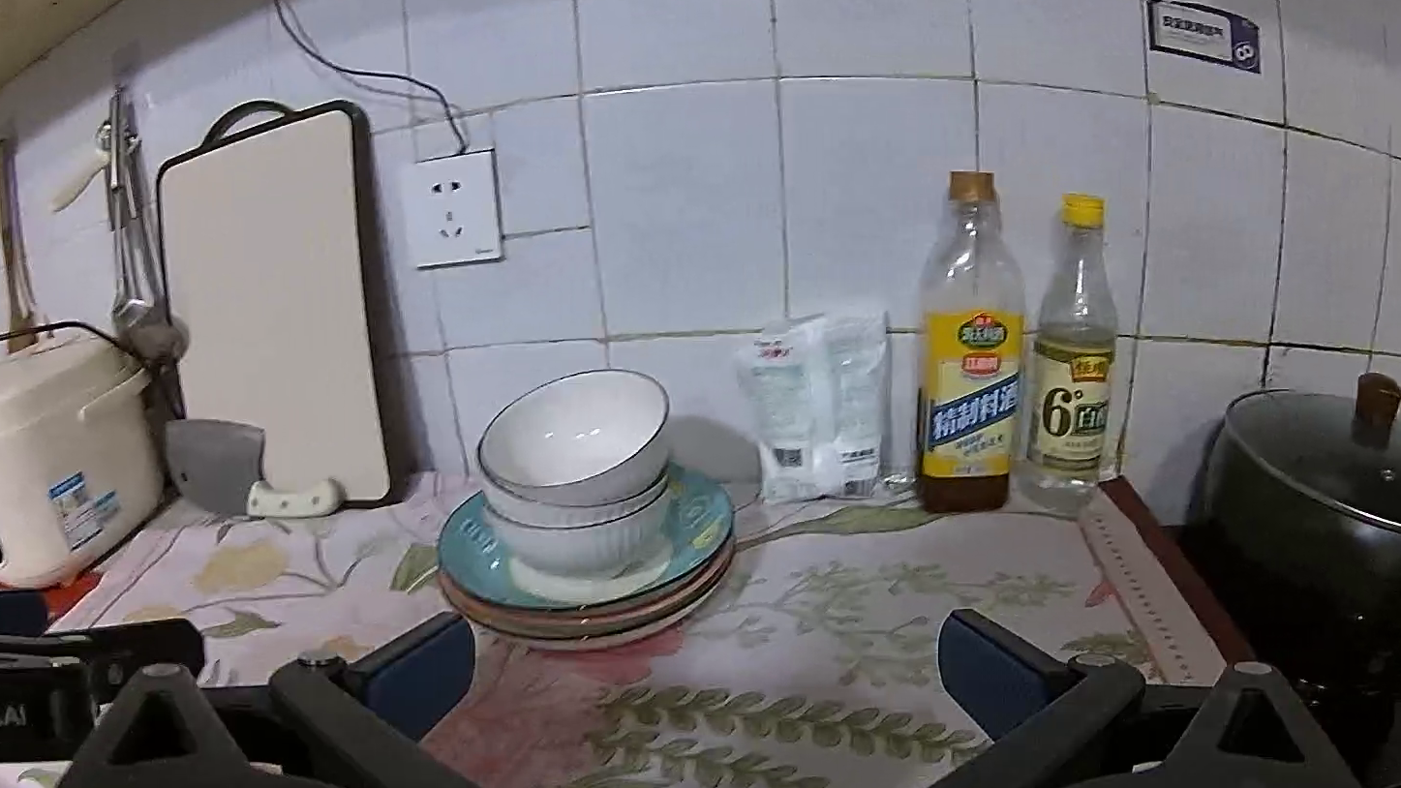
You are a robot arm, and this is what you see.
Taking depth into account, the wall socket located at (x=449, y=197) and the white plastic packet located at (x=814, y=376) are 0.335 m apart.
From the image, the width of the white plastic packet located at (x=814, y=376) is estimated at 0.103 m.
The range from the camera to the white plastic packet located at (x=814, y=376) is 0.551 m.
